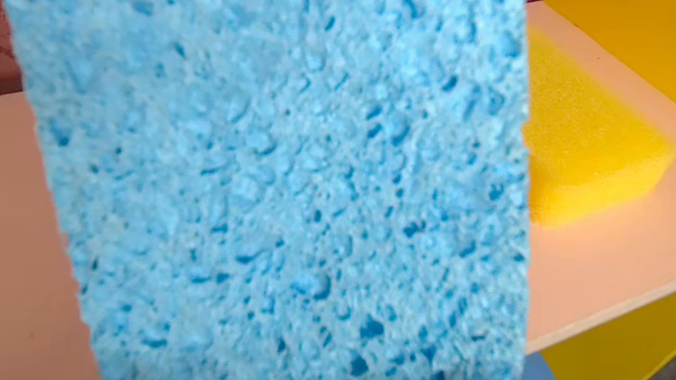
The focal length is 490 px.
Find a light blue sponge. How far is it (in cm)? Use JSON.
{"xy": [283, 84], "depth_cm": 6.8}
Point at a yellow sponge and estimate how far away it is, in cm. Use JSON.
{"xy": [582, 151], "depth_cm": 21.2}
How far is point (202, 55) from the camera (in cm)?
6.6
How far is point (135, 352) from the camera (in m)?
0.08
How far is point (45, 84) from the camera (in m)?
0.07
